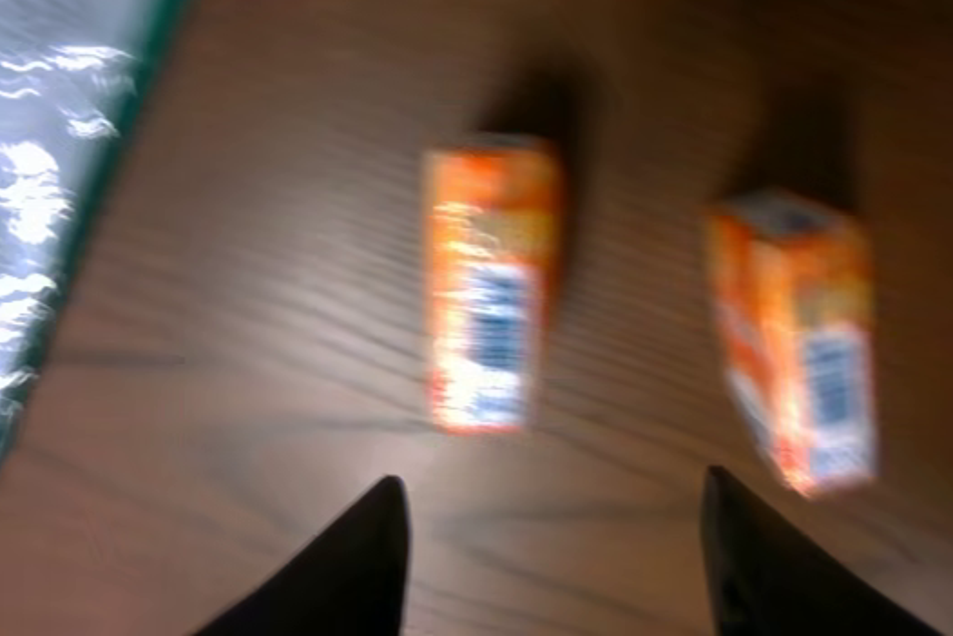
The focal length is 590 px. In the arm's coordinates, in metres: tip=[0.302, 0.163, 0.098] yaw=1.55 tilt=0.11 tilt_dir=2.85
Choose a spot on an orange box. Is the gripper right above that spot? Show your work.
Orange box: pixel (789, 247)
Where the gripper would land: (537, 366)
Error right in the picture ≈ 0.062 m
Error up in the picture ≈ 0.031 m
Picture right, in the arm's axes = (cos(yaw), sin(yaw)) = (cos(1.55), sin(1.55)) = (0.021, 1.000)
Picture up, in the arm's axes = (-sin(yaw), cos(yaw)) = (-1.000, 0.021)
Move = error right * picture right + error up * picture up = 0.062 * (0.021, 1.000) + 0.031 * (-1.000, 0.021) = (-0.030, 0.063) m
Goal = tip + move = (0.302, 0.163) + (-0.030, 0.063) = (0.272, 0.226) m
Distance to move = sqrt((-0.030)^2 + 0.063^2) = 0.070 m
Lined up (within 0.02 m)? 0.070 >= 0.02, so no
